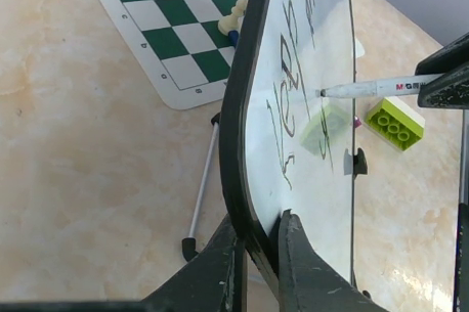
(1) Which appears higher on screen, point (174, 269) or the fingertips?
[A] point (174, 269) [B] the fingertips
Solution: B
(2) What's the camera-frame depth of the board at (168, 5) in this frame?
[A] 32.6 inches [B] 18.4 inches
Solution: B
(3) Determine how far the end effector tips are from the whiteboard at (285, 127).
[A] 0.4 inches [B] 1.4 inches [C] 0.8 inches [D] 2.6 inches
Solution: B
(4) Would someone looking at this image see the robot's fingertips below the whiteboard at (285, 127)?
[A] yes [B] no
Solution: A
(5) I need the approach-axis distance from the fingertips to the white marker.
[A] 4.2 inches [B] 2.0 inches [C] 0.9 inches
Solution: A
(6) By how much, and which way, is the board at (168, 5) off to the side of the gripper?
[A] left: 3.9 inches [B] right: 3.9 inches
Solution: A
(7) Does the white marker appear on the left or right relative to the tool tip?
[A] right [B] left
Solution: A
